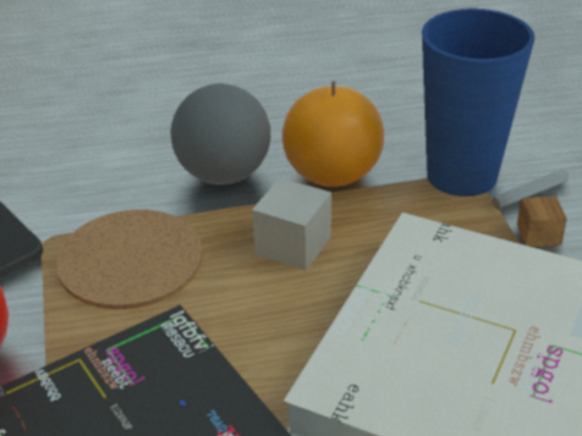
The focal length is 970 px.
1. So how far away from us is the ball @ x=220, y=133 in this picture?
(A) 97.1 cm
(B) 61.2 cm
(B)
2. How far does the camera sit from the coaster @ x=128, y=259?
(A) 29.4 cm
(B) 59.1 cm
(B)
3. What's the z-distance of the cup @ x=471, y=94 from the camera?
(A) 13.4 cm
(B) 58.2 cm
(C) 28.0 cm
(B)
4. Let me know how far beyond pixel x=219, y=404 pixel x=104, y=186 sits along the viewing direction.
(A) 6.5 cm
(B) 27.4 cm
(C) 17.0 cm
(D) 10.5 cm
(C)
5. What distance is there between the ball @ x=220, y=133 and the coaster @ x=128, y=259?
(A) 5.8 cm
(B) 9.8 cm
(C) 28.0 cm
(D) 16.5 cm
(B)
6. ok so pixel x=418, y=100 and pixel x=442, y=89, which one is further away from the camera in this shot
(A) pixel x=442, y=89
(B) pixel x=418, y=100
(B)
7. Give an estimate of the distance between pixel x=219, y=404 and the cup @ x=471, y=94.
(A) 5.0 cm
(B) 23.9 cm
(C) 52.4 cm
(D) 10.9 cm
(B)
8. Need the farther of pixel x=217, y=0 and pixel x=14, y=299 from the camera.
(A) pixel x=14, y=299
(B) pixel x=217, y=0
(B)
